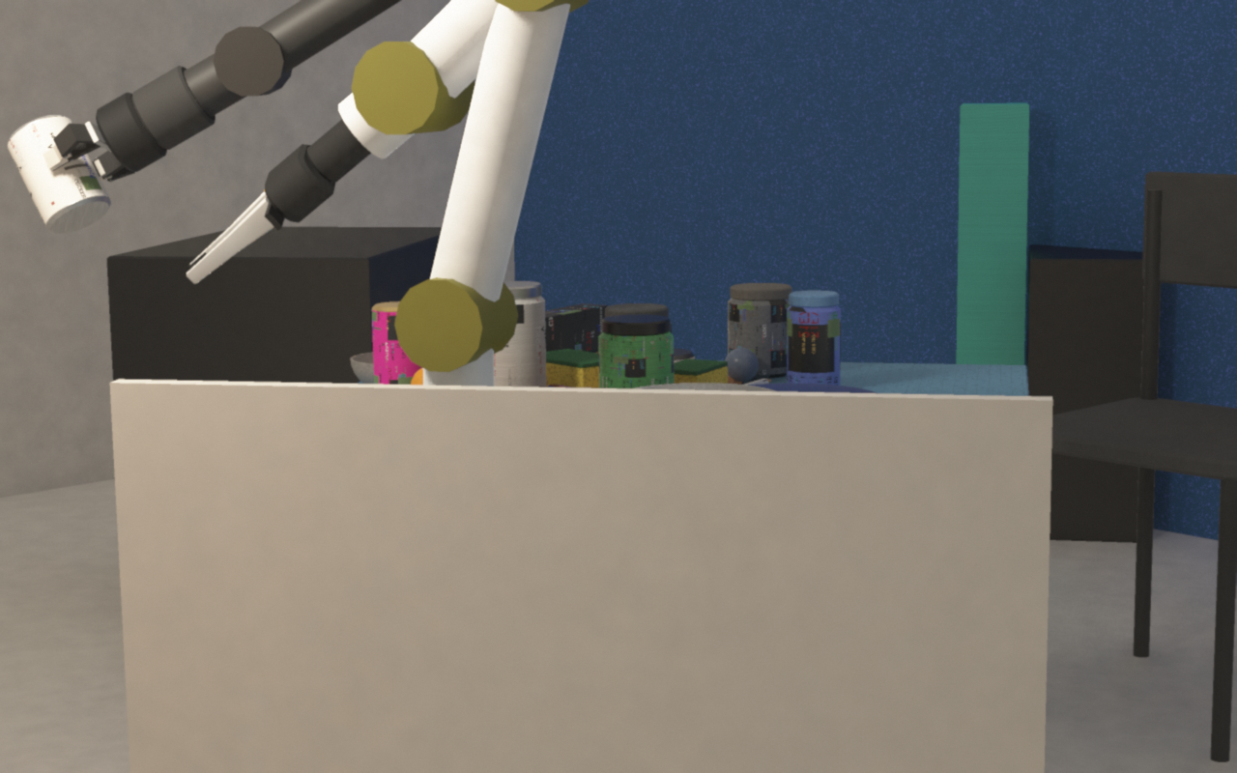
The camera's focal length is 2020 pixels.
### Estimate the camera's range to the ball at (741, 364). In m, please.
Roughly 2.53 m from the viewpoint.

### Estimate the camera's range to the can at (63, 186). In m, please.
Roughly 2.15 m from the viewpoint.

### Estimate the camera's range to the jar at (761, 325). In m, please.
Roughly 2.56 m from the viewpoint.

